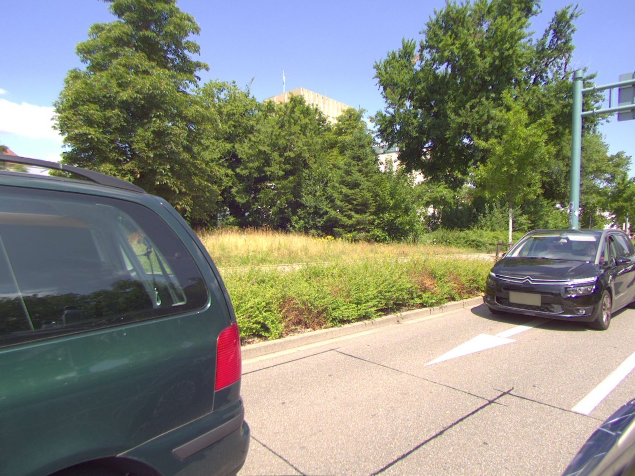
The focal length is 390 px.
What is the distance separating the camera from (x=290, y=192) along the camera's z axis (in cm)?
2729

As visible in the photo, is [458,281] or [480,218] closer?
[458,281]

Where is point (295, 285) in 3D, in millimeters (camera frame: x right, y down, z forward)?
(-327, 682, 5840)

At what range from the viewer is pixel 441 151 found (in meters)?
34.2

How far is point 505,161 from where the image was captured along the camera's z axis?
38.7 feet

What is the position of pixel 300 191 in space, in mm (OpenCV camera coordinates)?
(-1191, -3110, 27144)

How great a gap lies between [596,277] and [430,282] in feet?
8.51

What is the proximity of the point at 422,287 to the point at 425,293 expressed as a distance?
126mm

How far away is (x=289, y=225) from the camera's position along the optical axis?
2827cm

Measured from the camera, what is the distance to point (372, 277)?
6.90 meters

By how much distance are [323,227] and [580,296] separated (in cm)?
2078

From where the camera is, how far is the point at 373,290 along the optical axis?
6422 millimetres

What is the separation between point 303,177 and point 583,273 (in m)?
20.1

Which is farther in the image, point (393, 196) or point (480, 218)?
point (480, 218)

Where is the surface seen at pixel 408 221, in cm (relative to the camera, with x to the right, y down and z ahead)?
(518, -94, 2282)

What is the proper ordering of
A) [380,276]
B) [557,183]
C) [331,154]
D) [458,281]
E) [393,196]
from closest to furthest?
[380,276], [458,281], [393,196], [331,154], [557,183]

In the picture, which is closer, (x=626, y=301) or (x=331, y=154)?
(x=626, y=301)

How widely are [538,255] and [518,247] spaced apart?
2.64 feet

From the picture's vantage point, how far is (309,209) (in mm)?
25601

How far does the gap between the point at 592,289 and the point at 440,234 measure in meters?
19.4

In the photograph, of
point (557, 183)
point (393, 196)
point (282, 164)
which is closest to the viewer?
point (393, 196)

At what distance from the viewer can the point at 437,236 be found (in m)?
25.8

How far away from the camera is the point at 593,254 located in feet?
26.1
